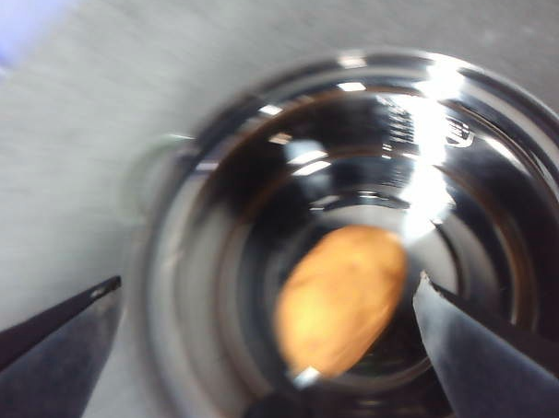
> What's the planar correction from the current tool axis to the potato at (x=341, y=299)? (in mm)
37 millimetres to the right and 52 millimetres down
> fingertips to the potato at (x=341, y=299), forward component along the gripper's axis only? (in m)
0.071 metres
